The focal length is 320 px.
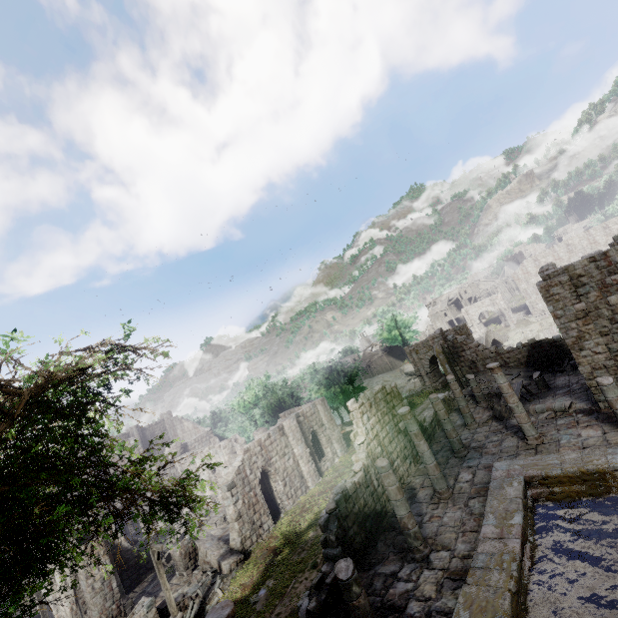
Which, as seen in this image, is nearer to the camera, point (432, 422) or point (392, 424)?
point (392, 424)

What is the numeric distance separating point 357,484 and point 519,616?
669 cm

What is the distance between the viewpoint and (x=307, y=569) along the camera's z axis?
16365 millimetres

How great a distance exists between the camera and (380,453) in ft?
52.3

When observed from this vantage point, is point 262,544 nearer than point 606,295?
No

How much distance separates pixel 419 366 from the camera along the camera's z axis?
39712mm

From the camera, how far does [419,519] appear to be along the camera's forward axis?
13.0m

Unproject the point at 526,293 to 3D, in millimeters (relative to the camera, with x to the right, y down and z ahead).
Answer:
(39607, -2766, 57719)

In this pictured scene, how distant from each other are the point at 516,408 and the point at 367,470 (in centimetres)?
748

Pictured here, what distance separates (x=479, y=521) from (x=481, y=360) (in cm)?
1780

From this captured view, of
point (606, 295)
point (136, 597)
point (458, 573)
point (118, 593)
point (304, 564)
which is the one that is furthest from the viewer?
point (136, 597)

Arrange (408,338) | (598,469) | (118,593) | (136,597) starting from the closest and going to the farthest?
(598,469) < (118,593) < (136,597) < (408,338)

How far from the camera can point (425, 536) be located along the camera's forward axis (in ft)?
39.2

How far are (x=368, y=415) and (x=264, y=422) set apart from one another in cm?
3060

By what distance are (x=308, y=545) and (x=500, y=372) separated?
14541mm

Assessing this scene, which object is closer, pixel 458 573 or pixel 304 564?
pixel 458 573

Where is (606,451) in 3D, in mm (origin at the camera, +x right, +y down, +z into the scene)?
(10718, 5170, 11337)

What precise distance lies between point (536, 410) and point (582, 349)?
4447mm

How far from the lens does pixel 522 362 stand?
25113 mm

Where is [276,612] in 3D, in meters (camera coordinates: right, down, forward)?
(-1.50, 13.84, 14.41)

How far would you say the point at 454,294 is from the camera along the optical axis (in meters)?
74.8

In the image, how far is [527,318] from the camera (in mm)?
57234

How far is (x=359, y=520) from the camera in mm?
13045
